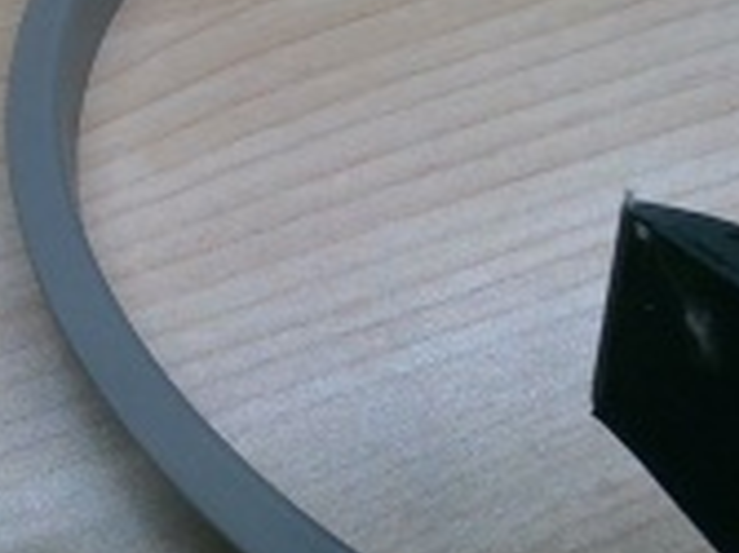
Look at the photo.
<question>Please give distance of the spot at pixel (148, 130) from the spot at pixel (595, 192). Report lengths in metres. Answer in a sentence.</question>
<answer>It comes to 0.070 metres.</answer>
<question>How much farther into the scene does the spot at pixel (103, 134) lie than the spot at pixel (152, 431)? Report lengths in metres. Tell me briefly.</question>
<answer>Looks like 0.047 metres.</answer>
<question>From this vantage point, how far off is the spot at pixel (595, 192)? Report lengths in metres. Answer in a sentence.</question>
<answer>Its depth is about 0.156 metres.</answer>
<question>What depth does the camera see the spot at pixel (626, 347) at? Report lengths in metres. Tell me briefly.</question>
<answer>0.099 metres.</answer>
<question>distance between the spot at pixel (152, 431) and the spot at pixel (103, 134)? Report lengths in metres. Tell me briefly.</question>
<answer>Estimated: 0.065 metres.</answer>
